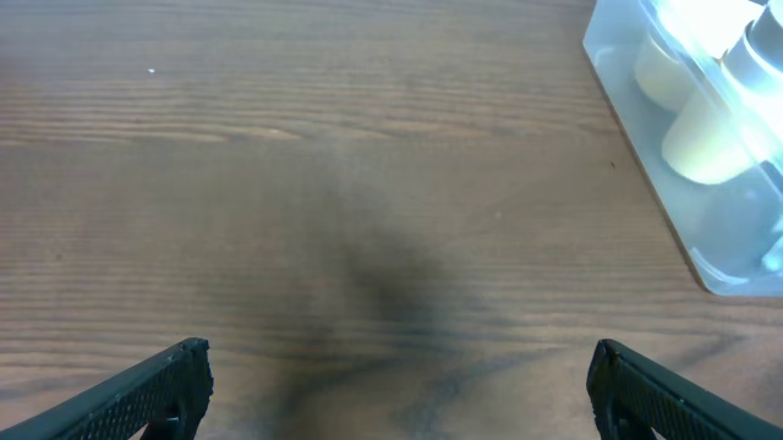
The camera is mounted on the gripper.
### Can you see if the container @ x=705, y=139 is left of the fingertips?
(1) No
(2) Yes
(1) No

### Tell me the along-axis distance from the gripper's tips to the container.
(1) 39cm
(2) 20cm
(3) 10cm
(2) 20cm

